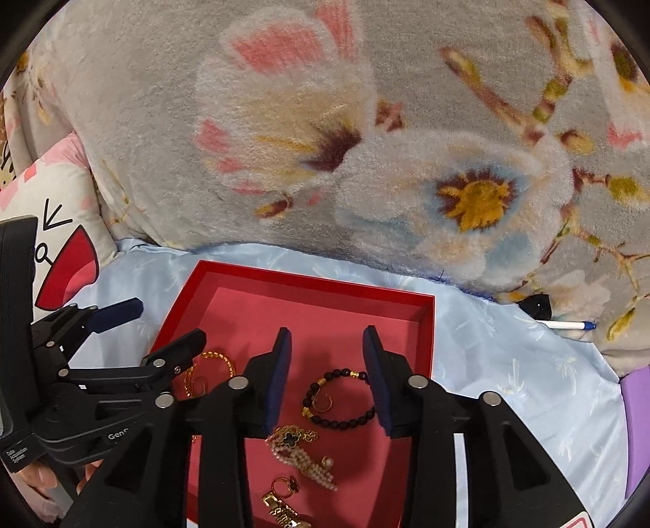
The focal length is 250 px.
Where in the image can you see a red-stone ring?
(289,484)

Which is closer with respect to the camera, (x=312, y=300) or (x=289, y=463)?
(x=289, y=463)

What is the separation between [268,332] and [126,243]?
395 mm

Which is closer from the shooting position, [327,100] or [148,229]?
[327,100]

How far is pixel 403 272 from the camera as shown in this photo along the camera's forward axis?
0.27 meters

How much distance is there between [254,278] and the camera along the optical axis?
249mm

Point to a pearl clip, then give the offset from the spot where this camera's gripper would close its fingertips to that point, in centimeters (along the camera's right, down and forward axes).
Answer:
(302, 457), offset (-2.1, 11.5, 3.8)

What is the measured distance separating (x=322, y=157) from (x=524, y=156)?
160 millimetres

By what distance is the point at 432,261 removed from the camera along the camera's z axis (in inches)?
9.88

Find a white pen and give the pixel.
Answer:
(569,325)

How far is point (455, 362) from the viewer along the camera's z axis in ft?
0.70

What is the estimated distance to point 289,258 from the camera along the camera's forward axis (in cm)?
30.5

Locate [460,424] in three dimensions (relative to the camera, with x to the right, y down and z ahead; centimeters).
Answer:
(4.5, 5.1, 6.5)

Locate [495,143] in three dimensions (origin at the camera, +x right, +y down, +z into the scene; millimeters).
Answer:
(115, -89, 127)

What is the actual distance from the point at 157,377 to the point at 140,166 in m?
0.29

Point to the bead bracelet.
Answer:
(345, 423)

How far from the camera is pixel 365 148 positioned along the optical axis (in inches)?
6.80

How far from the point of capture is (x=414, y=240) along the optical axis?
23.7 centimetres

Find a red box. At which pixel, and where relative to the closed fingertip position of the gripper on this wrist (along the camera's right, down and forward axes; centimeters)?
(313, 284), offset (-1.4, -2.6, 10.2)

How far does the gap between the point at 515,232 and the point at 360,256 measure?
173 mm

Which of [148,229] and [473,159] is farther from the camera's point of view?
[148,229]

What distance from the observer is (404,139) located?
15.5cm
